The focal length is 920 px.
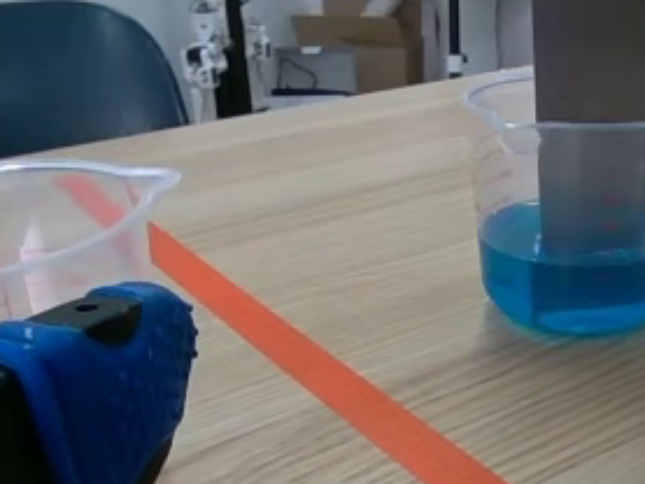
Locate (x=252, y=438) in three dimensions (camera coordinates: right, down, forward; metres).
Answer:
(-0.023, 0.065, 0.305)

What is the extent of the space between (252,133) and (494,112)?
31.7cm

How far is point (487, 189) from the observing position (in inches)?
14.33

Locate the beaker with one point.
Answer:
(580, 219)

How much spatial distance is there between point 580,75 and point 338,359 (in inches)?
5.62

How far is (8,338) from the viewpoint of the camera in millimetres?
92

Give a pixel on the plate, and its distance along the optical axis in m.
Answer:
(592, 45), 0.344 m

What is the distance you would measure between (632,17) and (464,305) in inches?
5.29

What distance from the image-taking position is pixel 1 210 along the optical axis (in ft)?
1.147

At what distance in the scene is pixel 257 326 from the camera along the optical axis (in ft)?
1.260

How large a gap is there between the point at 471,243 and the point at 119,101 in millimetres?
380

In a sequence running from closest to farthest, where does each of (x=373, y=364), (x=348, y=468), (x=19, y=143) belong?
(x=348, y=468), (x=373, y=364), (x=19, y=143)

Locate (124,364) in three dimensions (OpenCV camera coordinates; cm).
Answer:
(-2.1, 1.4, 10.3)

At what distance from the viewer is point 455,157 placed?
0.602 meters

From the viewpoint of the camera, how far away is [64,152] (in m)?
0.684

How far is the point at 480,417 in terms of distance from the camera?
1.001 feet

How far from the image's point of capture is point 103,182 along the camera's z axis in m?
0.333

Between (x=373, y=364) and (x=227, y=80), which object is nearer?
(x=373, y=364)

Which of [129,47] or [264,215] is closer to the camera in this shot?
[264,215]
